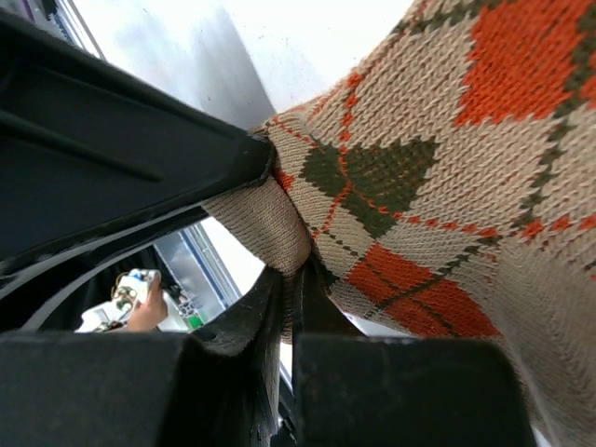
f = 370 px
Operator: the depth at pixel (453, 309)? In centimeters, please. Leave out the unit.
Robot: 10
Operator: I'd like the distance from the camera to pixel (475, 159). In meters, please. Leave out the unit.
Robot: 0.07
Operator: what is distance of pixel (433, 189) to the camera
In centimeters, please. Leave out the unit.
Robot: 8
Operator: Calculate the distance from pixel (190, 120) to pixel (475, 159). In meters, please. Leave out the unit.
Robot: 0.08
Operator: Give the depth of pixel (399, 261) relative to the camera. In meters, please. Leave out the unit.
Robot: 0.10
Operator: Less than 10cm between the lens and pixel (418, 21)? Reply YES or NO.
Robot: YES.
